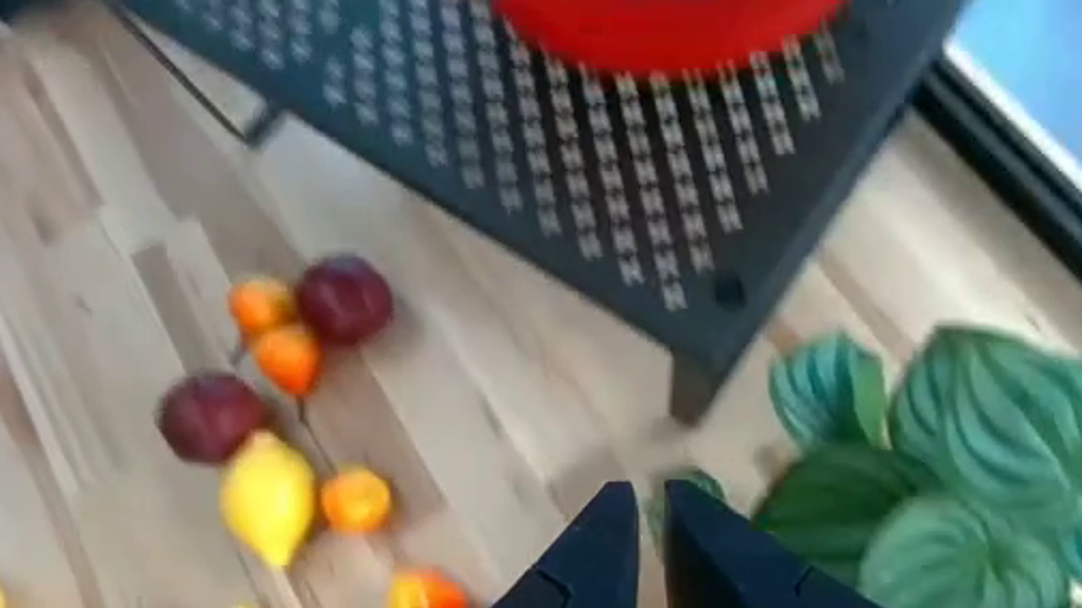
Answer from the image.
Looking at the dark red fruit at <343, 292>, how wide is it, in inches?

~1.7 inches.

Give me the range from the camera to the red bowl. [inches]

~7.8 inches.

